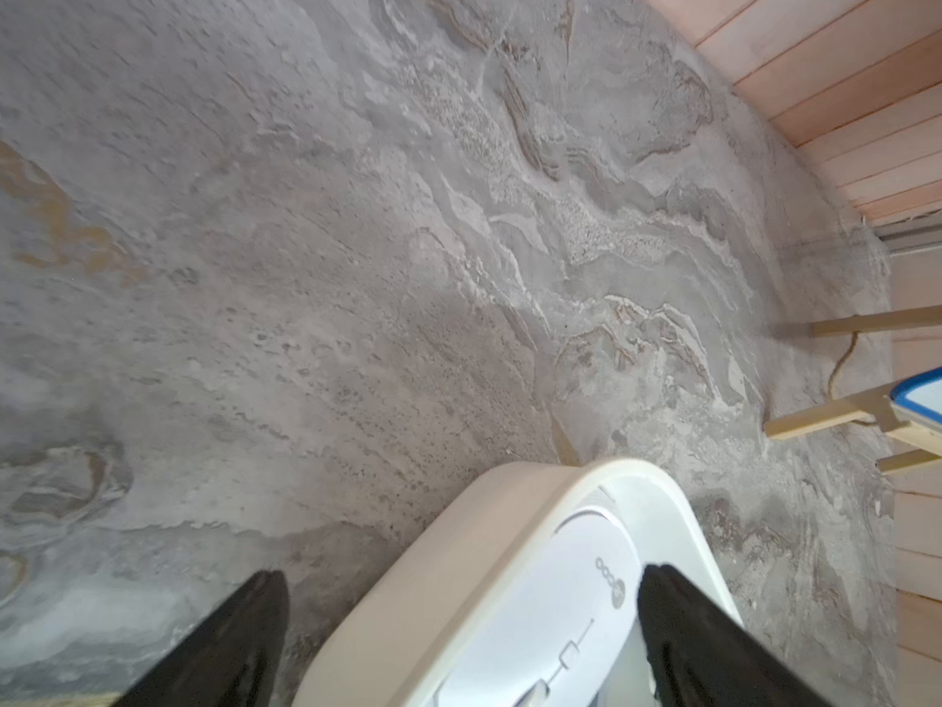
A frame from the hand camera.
How far from the tips of my gripper is the white mouse located at x=580, y=596? Tell me briefly. -> Close to 8.5cm.
